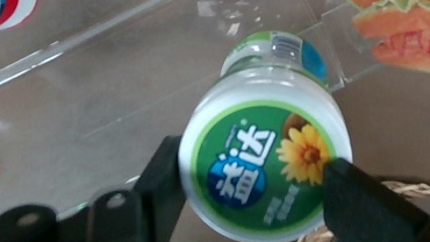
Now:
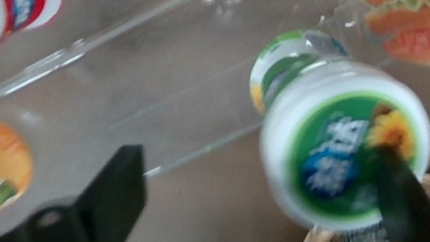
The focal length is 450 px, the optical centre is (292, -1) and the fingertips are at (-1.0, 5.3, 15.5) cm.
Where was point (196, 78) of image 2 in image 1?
[177, 83]
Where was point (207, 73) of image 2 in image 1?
[188, 78]
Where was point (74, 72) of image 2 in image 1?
[47, 75]
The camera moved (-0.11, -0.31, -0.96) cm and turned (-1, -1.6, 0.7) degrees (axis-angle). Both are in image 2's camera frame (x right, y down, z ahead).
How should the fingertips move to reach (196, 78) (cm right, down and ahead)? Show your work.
Same point in image 1: (177, 83)
Lens distortion: small
Corrected for the turn = (177, 83) rotated by (1, 1.6, -0.7) degrees = (192, 76)
Shift in x = 192 - 196 = -4 px, too small to triangulate
Depth by eye: about 23.6 cm
Right of the camera = (x - centre x) * depth / focal length = (196 - 292) * 23.6 / 450 = -5.0 cm
Down from the camera = (y - centre y) * depth / focal length = (78 - (-1)) * 23.6 / 450 = 4.1 cm
Offset = (right, down, depth) - fingertips = (-5.0, 4.1, 23.6) - (-1.0, 5.3, 15.5) = (-4.0, -1.2, 8.1) cm
If I closed now, would that point be between the fingertips? no
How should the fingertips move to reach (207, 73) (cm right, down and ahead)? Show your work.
Same point in image 1: (188, 78)
Lens distortion: small
Corrected for the turn = (188, 78) rotated by (1, 1.6, -0.7) degrees = (202, 71)
Shift in x = 202 - 207 = -5 px, too small to triangulate
Depth by eye: about 23.6 cm
Right of the camera = (x - centre x) * depth / focal length = (207 - 292) * 23.6 / 450 = -4.5 cm
Down from the camera = (y - centre y) * depth / focal length = (73 - (-1)) * 23.6 / 450 = 3.9 cm
Offset = (right, down, depth) - fingertips = (-4.5, 3.9, 23.6) - (-1.0, 5.3, 15.5) = (-3.5, -1.4, 8.1) cm
If I closed now, would that point be between the fingertips? no
